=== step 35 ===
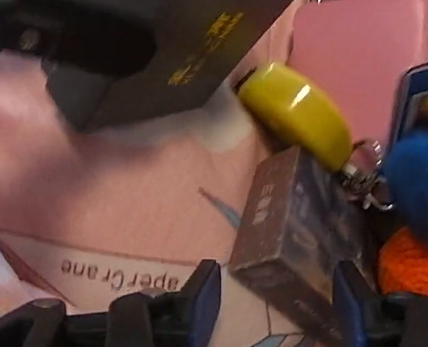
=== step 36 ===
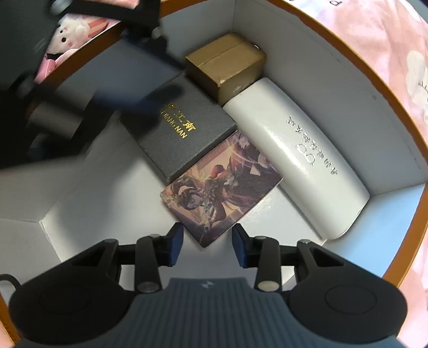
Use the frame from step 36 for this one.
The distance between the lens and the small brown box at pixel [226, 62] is 5.9 in.
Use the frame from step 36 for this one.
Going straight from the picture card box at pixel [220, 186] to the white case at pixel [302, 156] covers 3.0 in.
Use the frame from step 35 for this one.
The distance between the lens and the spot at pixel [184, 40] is 6.0 in.
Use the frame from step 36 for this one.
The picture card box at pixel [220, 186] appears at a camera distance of 6.4 in.
